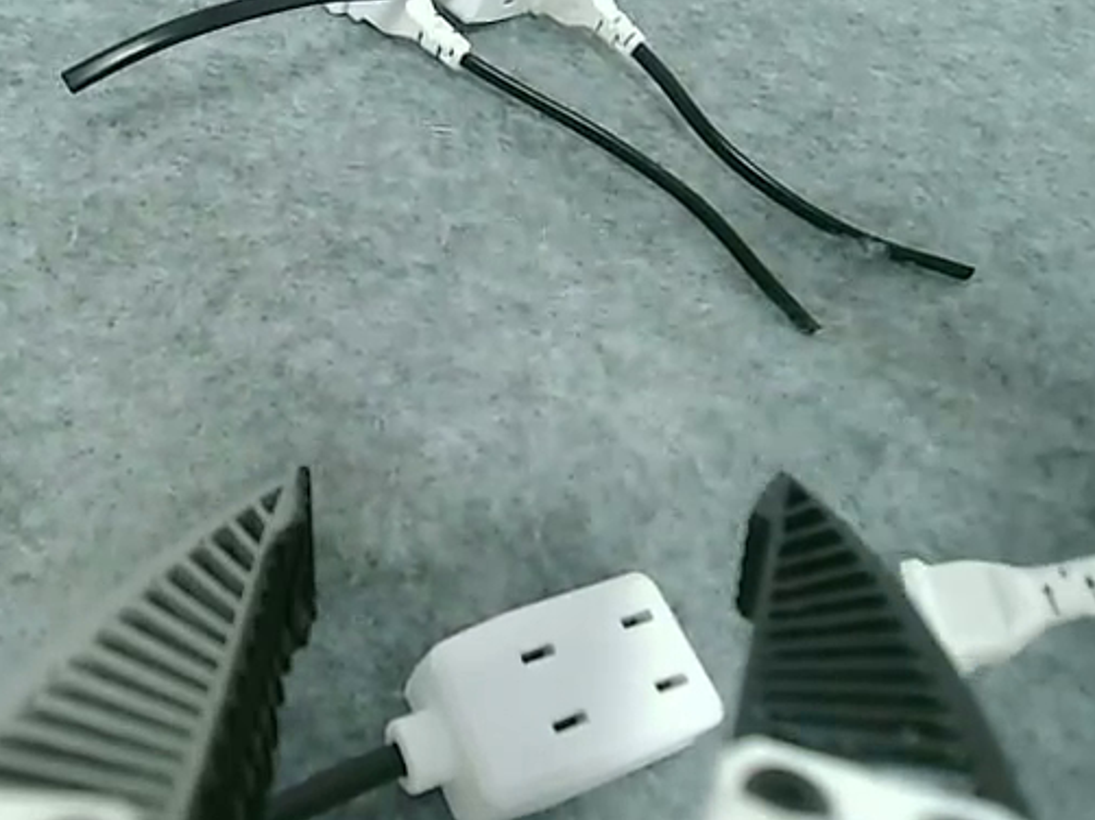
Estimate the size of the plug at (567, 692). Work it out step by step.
Physical span ~ 5.6 cm
Opposite edges: (405, 763), (687, 641)
Span in pixels = sqrt((687 - 405)**2 + (763 - 641)**2) = 307 px
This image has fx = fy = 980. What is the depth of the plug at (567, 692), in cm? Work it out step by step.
Depth = focal length * physical span / span in pixels = 980 * 5.6 / 307 = 17.9 cm
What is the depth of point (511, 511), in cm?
21.0
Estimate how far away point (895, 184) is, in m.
0.33
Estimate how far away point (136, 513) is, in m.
0.19
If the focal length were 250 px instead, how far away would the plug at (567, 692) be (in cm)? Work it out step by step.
Depth = focal length * physical span / span in pixels = 250 * 5.6 / 307 = 4.6 cm
